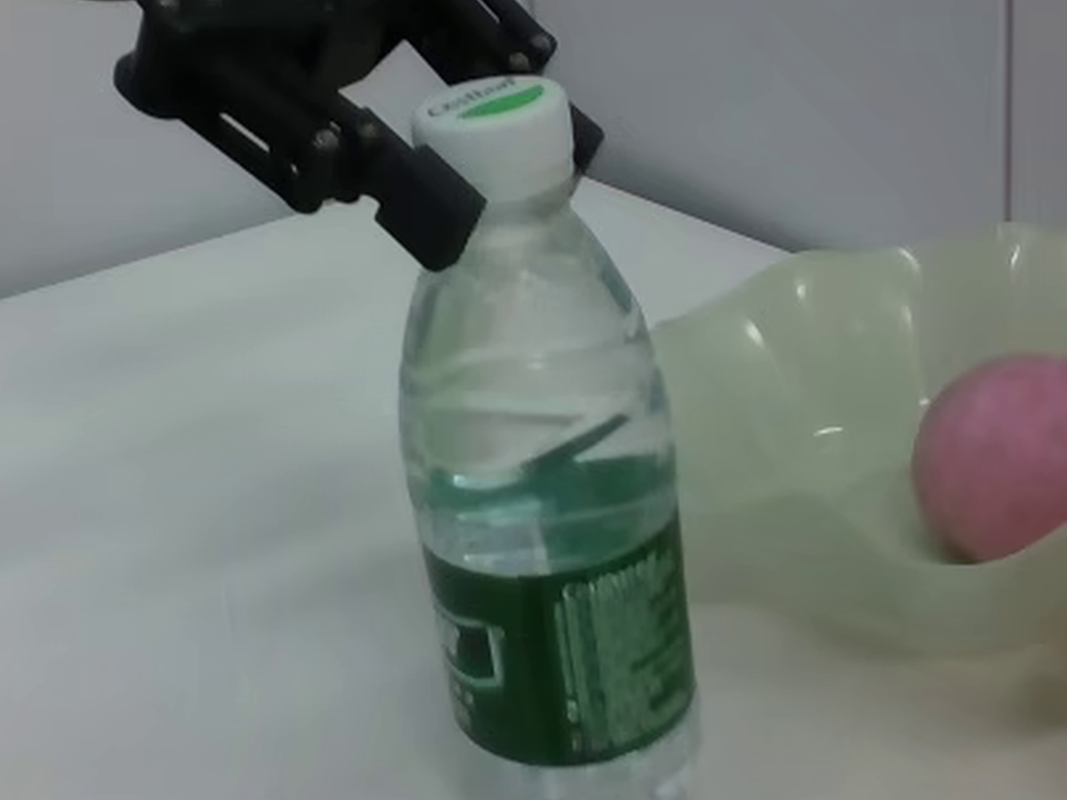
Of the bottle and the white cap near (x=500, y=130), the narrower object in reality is the white cap.
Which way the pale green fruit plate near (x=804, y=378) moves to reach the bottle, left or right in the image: left.
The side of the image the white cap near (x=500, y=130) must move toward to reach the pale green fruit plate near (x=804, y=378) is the right.
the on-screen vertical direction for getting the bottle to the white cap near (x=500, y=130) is up
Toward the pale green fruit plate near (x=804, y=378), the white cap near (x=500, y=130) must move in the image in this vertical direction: down.
